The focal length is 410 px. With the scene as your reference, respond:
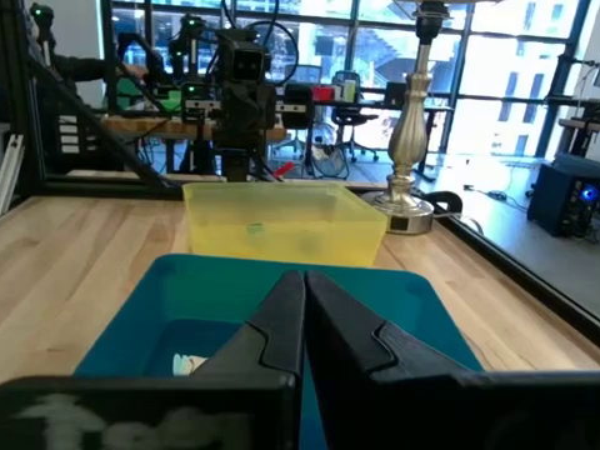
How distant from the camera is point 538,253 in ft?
9.388

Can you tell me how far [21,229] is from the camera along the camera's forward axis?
1.846 ft

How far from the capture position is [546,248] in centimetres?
296.9

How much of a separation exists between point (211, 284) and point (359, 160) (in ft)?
12.391

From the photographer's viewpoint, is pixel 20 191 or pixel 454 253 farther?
pixel 20 191

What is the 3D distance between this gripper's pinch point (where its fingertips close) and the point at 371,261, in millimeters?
445

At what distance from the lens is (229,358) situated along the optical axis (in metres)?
0.063

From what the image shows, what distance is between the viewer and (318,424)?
0.293 metres

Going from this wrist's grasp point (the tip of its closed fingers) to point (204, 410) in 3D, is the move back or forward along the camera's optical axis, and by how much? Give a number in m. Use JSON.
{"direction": "back", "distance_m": 0.074}

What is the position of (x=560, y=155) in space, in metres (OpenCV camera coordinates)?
(2.048, -0.547, 3.316)

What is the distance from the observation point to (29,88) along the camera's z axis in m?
0.653

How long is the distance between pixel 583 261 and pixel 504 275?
9.035 feet

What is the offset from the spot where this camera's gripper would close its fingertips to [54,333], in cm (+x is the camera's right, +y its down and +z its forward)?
(-23.0, 8.1, 24.9)

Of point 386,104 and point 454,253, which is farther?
point 386,104

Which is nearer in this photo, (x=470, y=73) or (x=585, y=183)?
(x=585, y=183)

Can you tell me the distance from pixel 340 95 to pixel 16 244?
3532 millimetres

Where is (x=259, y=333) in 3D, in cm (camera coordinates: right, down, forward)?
(-0.7, 1.9, 7.2)

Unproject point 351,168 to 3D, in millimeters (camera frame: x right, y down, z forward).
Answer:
(467, -518, 3752)

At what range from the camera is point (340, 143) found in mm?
3877

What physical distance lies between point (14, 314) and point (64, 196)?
0.382m

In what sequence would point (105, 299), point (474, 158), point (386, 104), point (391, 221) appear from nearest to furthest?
point (105, 299) < point (391, 221) < point (386, 104) < point (474, 158)

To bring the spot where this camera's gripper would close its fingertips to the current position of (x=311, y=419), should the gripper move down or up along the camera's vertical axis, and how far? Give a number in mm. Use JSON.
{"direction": "down", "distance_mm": 123}

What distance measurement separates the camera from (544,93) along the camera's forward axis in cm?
415.6

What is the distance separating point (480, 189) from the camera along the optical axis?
13.087ft

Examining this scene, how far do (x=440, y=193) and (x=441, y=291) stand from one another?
0.337 m

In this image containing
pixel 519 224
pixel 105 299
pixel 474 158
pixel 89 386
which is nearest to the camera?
pixel 89 386

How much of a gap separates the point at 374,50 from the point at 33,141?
397.1 centimetres
